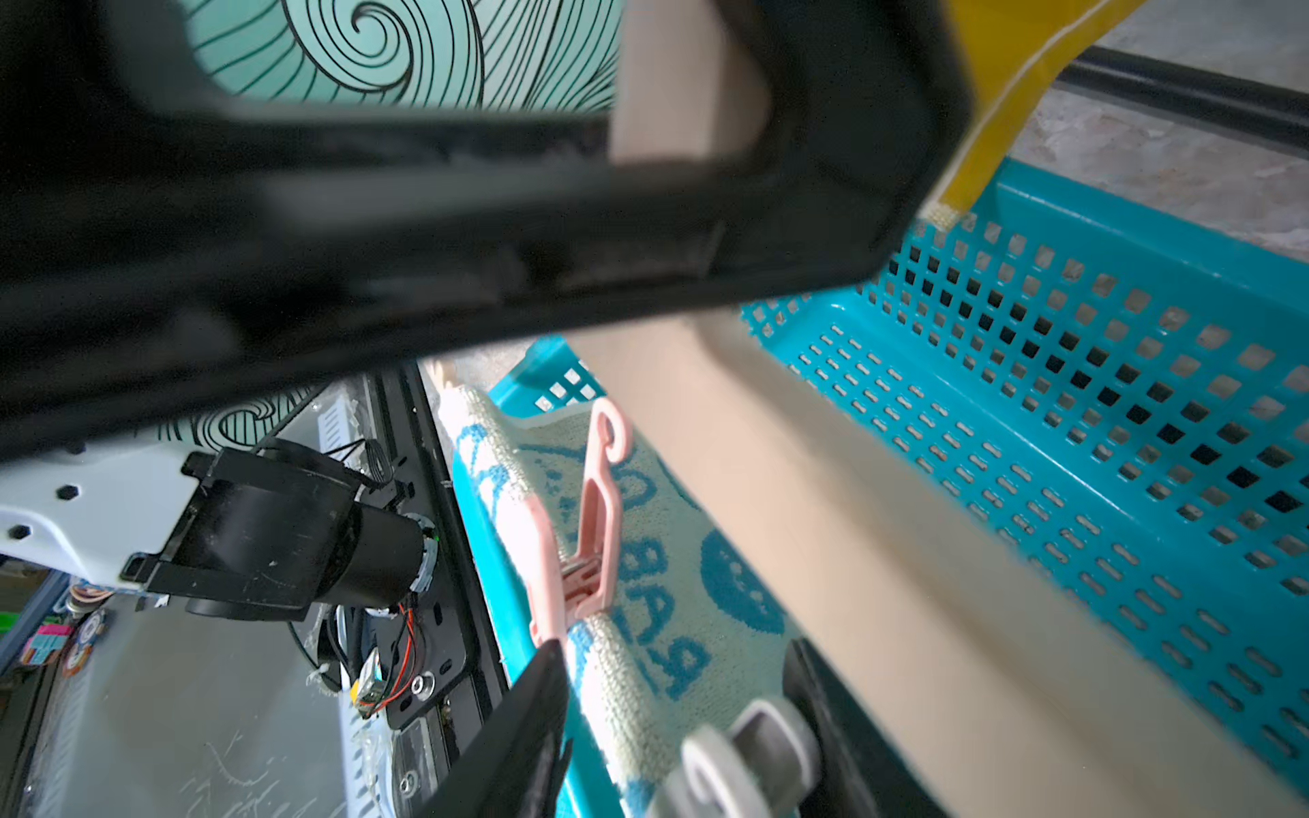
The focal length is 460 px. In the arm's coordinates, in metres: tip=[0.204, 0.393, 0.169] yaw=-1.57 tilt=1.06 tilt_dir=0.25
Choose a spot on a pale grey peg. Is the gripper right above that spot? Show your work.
Pale grey peg: pixel (744, 750)
Where the gripper would land: (801, 688)
Offset right in the image ≈ 0.020 m (as if seen from straight overhead; perspective puts the point's pixel left of the landing spot)
Offset up in the image ≈ -0.011 m
Image right, in the arm's axes = (cos(yaw), sin(yaw)) = (cos(-1.57), sin(-1.57)) = (0.001, -1.000)
Image up, in the arm's axes = (-sin(yaw), cos(yaw)) = (1.000, 0.001)
Move = offset right × image right + offset up × image up = 0.020 × (0.001, -1.000) + (-0.011) × (1.000, 0.001) = (-0.011, -0.020) m
New position = tip + move = (0.204, 0.393) + (-0.011, -0.020) = (0.193, 0.373) m
Length of the move = √((-0.011)² + (-0.020)²) = 0.023 m
Lined up (within 0.02 m)? 0.023 ≥ 0.02, so no
